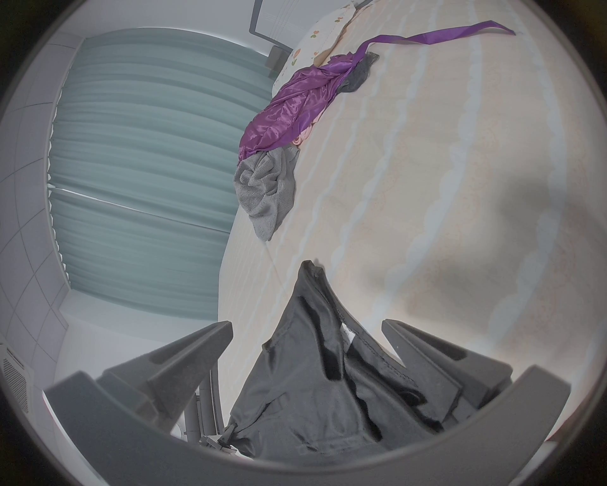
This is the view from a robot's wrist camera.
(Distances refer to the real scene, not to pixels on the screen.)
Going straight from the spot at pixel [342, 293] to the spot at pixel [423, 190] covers 0.12 m.
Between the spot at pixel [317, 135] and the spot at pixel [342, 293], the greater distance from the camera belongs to the spot at pixel [317, 135].
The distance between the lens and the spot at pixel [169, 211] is 1.30 m.
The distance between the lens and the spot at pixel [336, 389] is 0.12 m.
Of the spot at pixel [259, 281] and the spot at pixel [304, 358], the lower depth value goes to the spot at pixel [304, 358].
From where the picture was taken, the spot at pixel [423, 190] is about 0.11 m away.
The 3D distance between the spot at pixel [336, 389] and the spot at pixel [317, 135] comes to 0.40 m.
